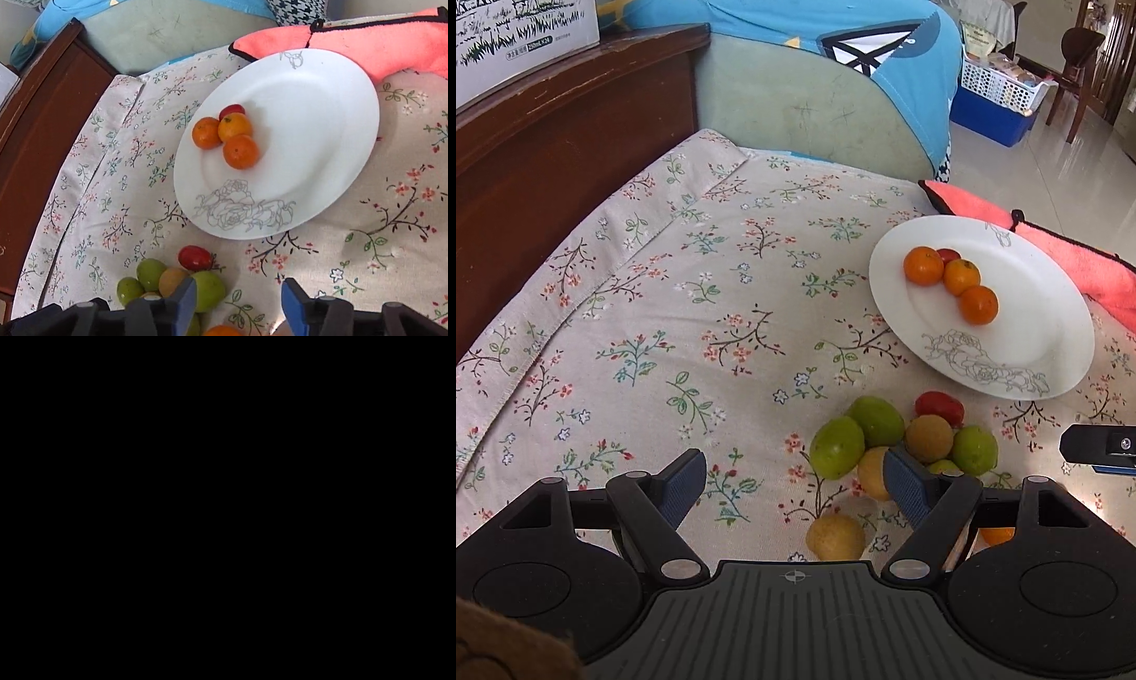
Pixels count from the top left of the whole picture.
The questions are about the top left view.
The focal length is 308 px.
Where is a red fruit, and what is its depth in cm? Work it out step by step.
Pixel: (232, 109)
Edges: (219, 114), (243, 107)
Apparent size = √((243 − 219)² + (114 − 107)²) = 25 px
True size ≈ 2.4 cm
Distance = focal length × true size ÷ apparent size = 308 × 2.4 ÷ 25 = 29.6 cm
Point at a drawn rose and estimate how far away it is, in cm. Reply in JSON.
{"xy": [232, 209], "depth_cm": 24.9}
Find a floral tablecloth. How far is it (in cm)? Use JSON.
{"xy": [425, 199], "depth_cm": 18.1}
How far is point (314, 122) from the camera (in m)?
0.247
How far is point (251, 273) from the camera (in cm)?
22.6
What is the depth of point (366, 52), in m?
0.226
